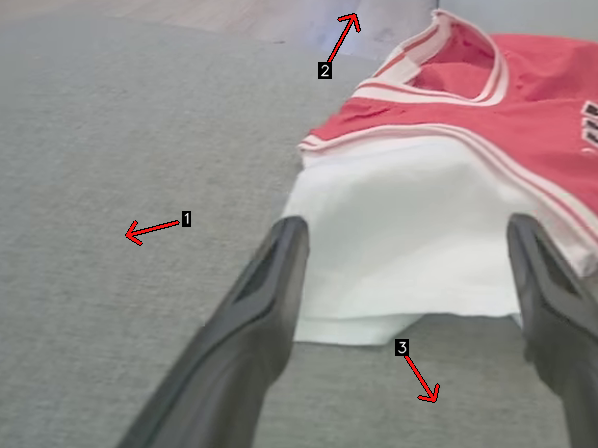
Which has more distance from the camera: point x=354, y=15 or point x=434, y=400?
Given point x=434, y=400 and point x=354, y=15, the farther one from the lens is point x=354, y=15.
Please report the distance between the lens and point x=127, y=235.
Point x=127, y=235 has a depth from the camera of 8.1 in.
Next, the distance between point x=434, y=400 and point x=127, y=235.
The distance of point x=434, y=400 from point x=127, y=235 is about 4.9 in.
